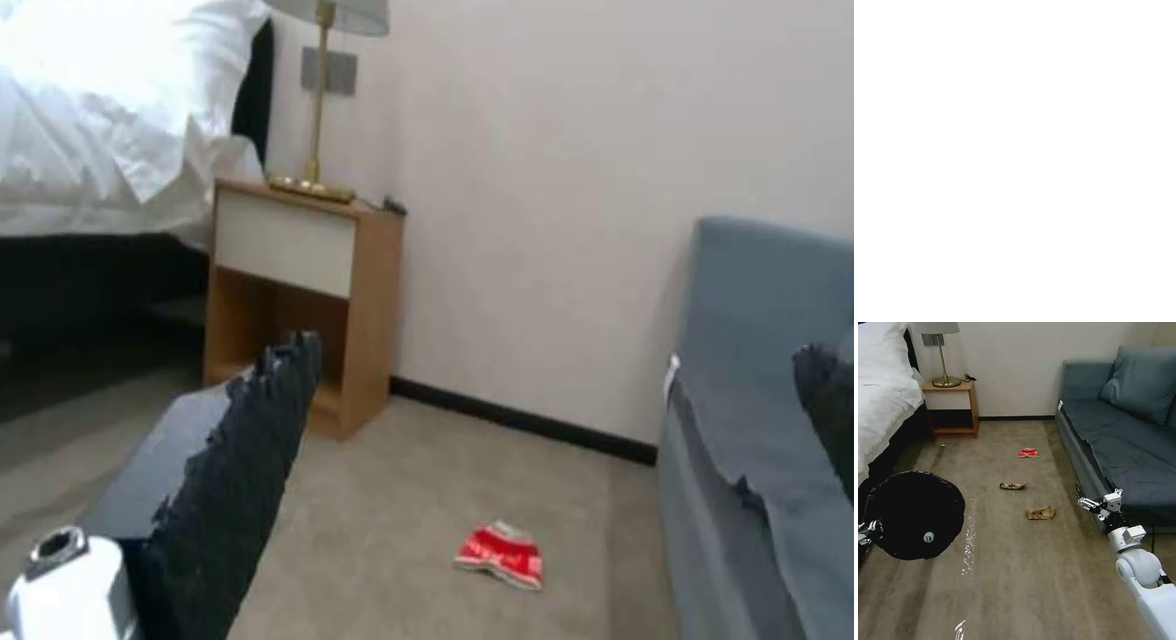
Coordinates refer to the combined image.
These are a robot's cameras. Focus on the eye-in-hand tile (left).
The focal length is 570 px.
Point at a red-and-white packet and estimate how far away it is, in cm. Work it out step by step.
Position in the image: (502, 554)
Endpoints: (465, 538), (542, 565)
Size in pixels = sqrt((542 - 465)^2 + (565 - 538)^2) = 82 px
True size: about 15.8 cm
Distance = focal length * true size / size in pixels = 570 * 15.8 / 82 = 109.8 cm
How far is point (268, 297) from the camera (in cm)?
170.0
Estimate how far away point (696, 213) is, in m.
1.628
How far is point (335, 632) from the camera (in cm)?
87.1
